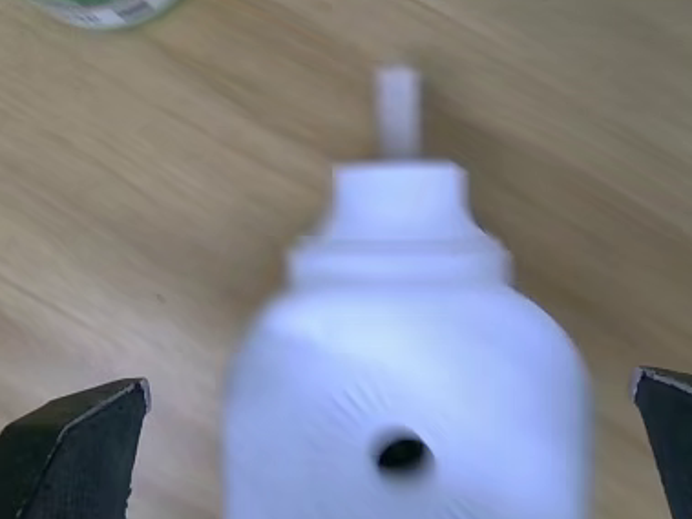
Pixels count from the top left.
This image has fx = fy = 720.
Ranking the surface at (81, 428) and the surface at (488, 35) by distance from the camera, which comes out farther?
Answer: the surface at (488, 35)
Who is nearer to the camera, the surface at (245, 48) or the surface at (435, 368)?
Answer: the surface at (435, 368)
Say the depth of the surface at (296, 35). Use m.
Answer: 0.169 meters
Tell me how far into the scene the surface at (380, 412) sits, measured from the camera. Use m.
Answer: 0.099 meters
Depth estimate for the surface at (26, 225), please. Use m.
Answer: 0.165 meters
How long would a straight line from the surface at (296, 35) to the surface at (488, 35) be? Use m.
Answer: 0.044 meters
